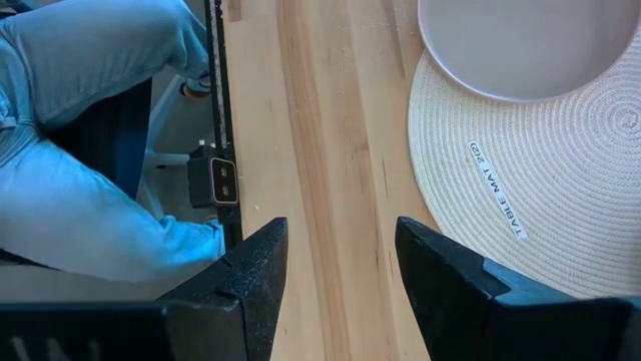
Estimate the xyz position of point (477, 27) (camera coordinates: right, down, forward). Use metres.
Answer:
(0.153, -0.149, 0.314)

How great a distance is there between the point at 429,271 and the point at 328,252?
243mm

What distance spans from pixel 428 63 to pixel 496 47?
63mm

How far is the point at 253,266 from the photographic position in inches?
2.82

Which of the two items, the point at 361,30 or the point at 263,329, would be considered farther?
the point at 361,30

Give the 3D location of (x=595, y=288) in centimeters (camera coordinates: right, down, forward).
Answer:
(23.6, 9.1, 27.7)

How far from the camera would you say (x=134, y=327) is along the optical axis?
1.39 inches

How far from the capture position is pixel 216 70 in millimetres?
363

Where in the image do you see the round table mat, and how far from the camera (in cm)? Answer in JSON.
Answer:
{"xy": [541, 191], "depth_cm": 29.2}

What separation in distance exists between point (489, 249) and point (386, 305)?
0.351 ft

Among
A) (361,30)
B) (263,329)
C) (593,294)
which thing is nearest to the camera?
(263,329)

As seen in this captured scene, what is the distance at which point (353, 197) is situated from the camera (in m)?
0.322

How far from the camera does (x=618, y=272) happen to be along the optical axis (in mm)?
275

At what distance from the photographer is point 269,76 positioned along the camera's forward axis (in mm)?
352

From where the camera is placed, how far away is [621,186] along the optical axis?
282mm

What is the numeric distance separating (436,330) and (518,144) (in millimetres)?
277

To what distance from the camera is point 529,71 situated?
300 millimetres

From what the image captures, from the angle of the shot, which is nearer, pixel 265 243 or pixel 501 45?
pixel 265 243
